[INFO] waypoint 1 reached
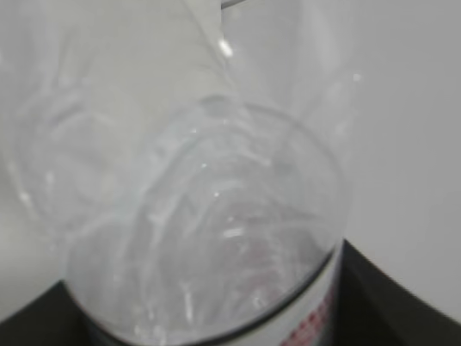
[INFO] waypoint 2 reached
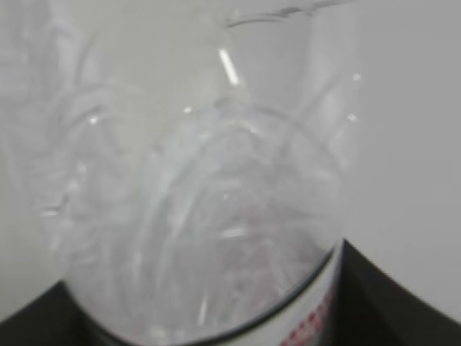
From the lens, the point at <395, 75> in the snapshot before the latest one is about 15 inches away.
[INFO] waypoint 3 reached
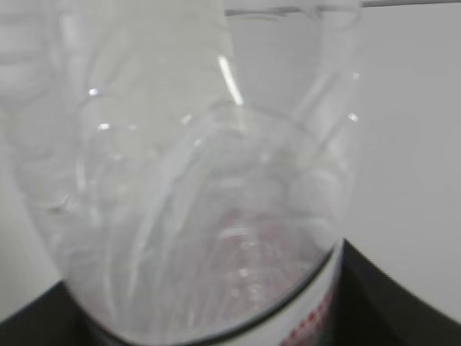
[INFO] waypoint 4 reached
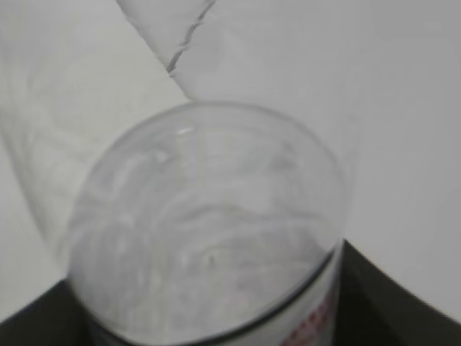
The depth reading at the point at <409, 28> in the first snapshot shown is 15 inches.
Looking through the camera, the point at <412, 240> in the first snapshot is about 14 inches away.
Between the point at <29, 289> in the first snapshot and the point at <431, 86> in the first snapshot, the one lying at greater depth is the point at <431, 86> in the first snapshot.
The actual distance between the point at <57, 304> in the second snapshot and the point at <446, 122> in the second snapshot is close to 13 inches.
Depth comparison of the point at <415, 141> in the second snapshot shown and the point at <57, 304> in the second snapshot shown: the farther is the point at <415, 141> in the second snapshot shown.
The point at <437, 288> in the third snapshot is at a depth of 14 inches.
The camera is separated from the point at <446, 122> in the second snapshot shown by 14 inches.
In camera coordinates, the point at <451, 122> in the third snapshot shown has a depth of 14 inches.
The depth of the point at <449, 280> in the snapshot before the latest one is 14 inches.
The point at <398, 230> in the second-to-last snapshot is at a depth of 14 inches.
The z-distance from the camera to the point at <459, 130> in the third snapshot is 14 inches.
